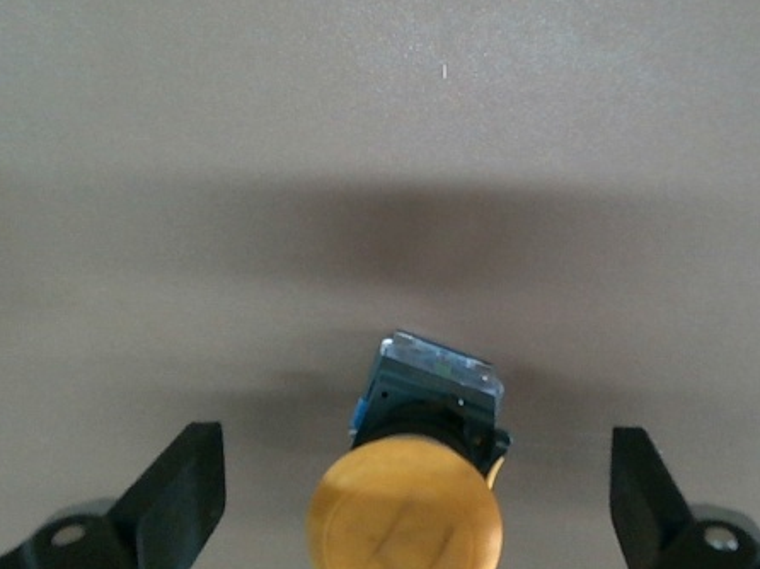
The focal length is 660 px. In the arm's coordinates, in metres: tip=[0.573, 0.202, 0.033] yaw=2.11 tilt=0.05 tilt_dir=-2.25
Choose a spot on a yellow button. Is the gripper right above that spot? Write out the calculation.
Yellow button: at (404, 517)
Going straight down, the gripper lands at: (424, 443)
Error right in the picture ~ -0.001 m
Error up in the picture ~ 0.003 m
Picture right, in the arm's axes = (cos(yaw), sin(yaw)) = (cos(2.11), sin(2.11)) = (-0.513, 0.858)
Picture up, in the arm's axes = (-sin(yaw), cos(yaw)) = (-0.858, -0.513)
Move = error right * picture right + error up * picture up = -0.001 * (-0.513, 0.858) + 0.003 * (-0.858, -0.513) = (-0.002, -0.002) m
Goal = tip + move = (0.573, 0.202) + (-0.002, -0.002) = (0.571, 0.200) m
Length of the move = sqrt((-0.002)**2 + (-0.002)**2) = 0.003 m
Lined up (within 0.02 m)? 0.003 < 0.02, so yes
